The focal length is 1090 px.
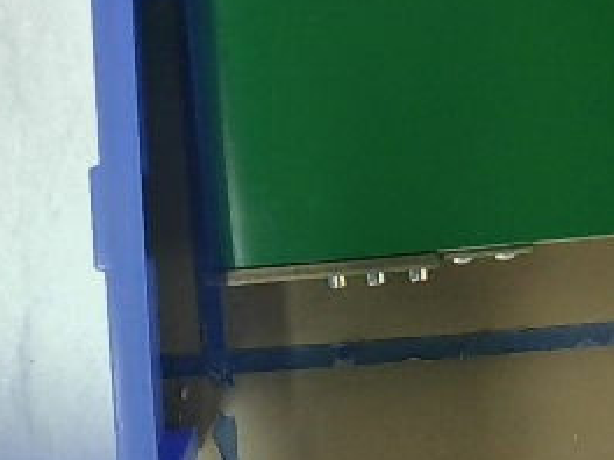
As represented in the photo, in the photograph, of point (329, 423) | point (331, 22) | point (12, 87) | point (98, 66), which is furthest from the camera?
point (329, 423)

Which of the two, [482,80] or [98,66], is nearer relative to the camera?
[98,66]

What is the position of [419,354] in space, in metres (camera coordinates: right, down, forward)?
(0.047, 0.052, 0.453)

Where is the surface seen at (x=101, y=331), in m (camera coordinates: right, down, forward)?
(-0.083, 0.041, 0.433)

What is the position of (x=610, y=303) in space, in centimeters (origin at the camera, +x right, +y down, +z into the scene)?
(12.5, 3.0, 45.3)

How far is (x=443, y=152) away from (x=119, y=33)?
0.130 metres

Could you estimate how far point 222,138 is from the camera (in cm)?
39.5

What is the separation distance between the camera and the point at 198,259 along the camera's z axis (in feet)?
1.464

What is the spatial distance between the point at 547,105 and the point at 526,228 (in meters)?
0.044

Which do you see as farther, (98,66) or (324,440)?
(324,440)

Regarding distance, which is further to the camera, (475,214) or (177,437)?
(177,437)

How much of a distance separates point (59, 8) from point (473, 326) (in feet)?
0.689

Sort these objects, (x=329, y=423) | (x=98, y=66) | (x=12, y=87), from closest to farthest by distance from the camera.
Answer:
1. (x=98, y=66)
2. (x=12, y=87)
3. (x=329, y=423)

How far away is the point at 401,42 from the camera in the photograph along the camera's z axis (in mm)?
393

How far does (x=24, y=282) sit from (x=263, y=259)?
0.103m

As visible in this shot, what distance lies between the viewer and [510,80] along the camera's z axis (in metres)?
0.394

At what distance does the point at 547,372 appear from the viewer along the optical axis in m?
0.455

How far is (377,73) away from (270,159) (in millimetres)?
49

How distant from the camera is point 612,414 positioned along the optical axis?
45.8 cm

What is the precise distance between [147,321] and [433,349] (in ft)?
0.541

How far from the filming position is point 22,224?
0.429 meters

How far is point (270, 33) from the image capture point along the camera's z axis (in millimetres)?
392

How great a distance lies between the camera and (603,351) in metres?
0.455
